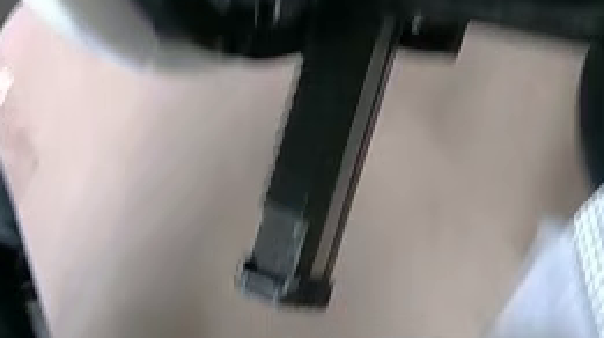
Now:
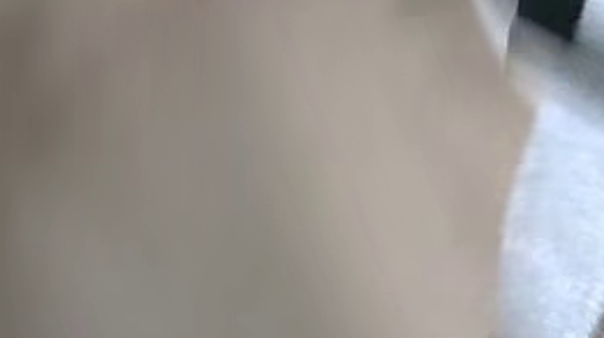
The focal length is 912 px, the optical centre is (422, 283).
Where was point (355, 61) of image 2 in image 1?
[497, 328]
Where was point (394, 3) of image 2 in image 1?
[521, 259]
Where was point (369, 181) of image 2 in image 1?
out of view
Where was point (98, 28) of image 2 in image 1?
[250, 320]
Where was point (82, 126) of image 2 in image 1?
out of view
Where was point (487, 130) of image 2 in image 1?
out of view
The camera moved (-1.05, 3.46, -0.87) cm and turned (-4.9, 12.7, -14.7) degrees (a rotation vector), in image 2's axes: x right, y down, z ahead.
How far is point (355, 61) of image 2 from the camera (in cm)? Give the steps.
Same point in image 1: (497, 328)
Lens distortion: small
Corrected for the turn = (497, 328) rotated by (4.9, -12.7, 14.7) degrees = (292, 242)
Shift in y = 242 − 61 = 181 px
Pixels from centre = 242 − 283 = -41 px
Depth = (focal length × move down − pixels from centre × move ahead) ÷ shift = (912 × 3.46 − (-41) × (-0.87)) ÷ 181 = (3155.52 − 35.67) ÷ 181 = 3119.85 ÷ 181 = 17.2 cm
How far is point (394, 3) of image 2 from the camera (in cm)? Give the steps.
Same point in image 1: (521, 259)
Lens distortion: small
Corrected for the turn = (521, 259) rotated by (4.9, -12.7, 14.7) degrees = (333, 181)
Shift in y = 181 − 3 = 178 px
Pixels from centre = 181 − 283 = -102 px
Depth = (focal length × move down − pixels from centre × move ahead) ÷ shift = (912 × 3.46 − (-102) × (-0.87)) ÷ 178 = (3155.52 − 88.74) ÷ 178 = 3066.78 ÷ 178 = 17.2 cm
